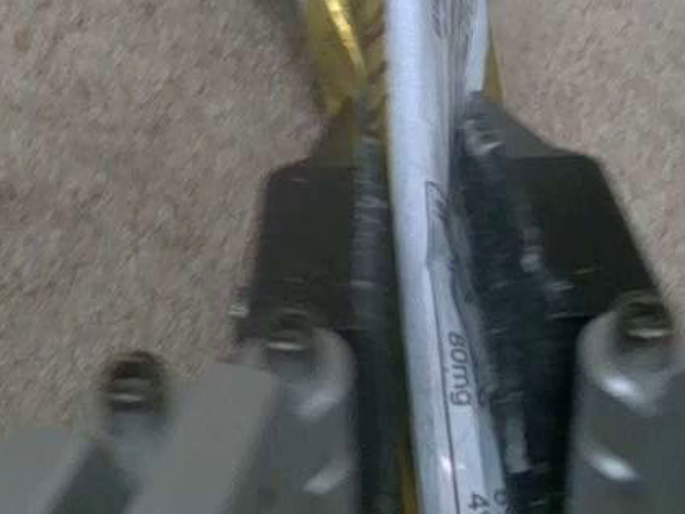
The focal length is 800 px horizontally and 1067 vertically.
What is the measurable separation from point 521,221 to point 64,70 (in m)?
0.081

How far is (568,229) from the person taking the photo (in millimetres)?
96

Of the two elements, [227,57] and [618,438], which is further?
[227,57]

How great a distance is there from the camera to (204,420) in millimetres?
75

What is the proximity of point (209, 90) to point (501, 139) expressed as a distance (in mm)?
56

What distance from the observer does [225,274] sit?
0.432 feet

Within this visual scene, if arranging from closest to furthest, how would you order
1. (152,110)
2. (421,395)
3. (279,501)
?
(279,501) < (421,395) < (152,110)

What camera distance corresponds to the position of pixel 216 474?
0.070 m

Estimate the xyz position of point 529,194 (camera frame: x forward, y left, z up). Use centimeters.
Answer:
(10.1, -2.4, 0.6)

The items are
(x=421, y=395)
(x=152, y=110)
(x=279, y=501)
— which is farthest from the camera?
(x=152, y=110)

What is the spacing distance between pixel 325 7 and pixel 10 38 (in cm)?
5.4

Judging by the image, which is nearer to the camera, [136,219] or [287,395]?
[287,395]

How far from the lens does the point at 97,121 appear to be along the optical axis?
0.436 feet

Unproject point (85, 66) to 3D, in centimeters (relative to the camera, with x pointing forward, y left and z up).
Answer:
(13.5, 4.4, 2.5)

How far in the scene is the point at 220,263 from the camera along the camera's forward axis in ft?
0.433

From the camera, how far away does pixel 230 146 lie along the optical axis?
0.139 metres

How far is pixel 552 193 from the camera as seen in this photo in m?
0.101

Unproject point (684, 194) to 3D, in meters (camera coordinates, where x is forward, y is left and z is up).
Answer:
(0.166, -0.072, 0.010)

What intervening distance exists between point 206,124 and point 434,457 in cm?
6.2

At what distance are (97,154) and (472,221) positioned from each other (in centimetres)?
6.3

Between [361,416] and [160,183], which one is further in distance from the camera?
[160,183]

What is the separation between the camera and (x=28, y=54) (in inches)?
5.22
